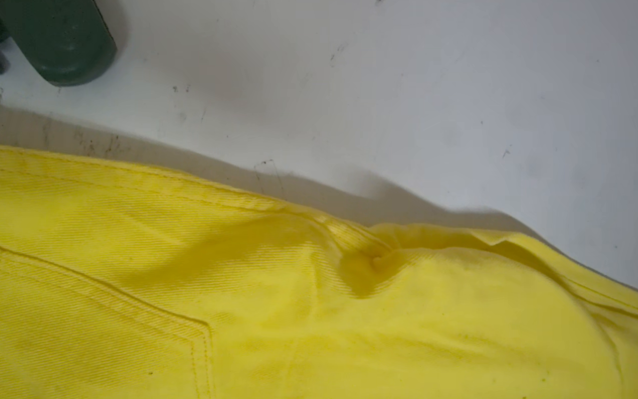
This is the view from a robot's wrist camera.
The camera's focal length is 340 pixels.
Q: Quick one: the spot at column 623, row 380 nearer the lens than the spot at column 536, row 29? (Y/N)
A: N
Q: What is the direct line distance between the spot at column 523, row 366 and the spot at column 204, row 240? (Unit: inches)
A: around 9.9 inches
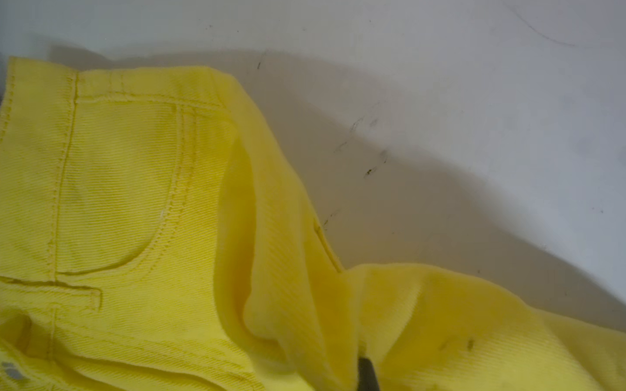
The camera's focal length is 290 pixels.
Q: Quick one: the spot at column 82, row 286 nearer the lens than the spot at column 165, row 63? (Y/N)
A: Y
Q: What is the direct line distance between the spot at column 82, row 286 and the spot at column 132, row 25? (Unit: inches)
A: around 5.7 inches
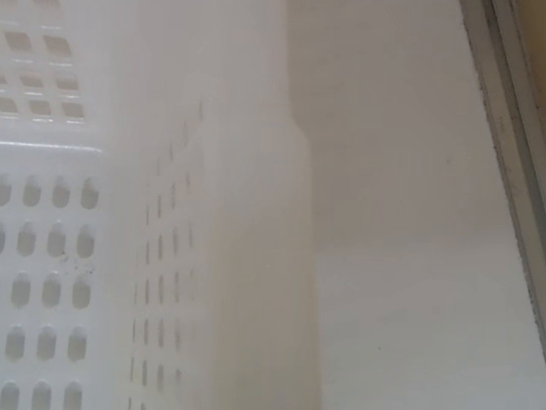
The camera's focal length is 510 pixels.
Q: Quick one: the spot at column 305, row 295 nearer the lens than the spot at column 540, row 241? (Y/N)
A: Y
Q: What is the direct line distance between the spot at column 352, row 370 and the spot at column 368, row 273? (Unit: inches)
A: around 1.3 inches
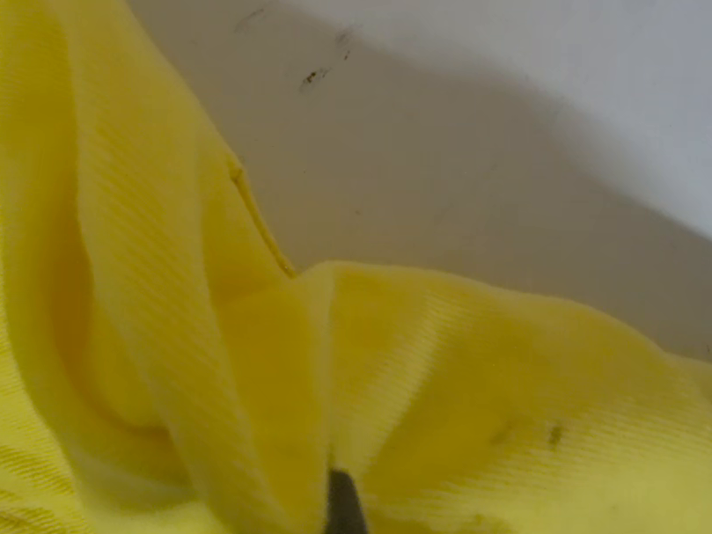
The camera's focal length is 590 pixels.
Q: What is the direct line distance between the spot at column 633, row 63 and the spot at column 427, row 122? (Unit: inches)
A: around 2.6 inches
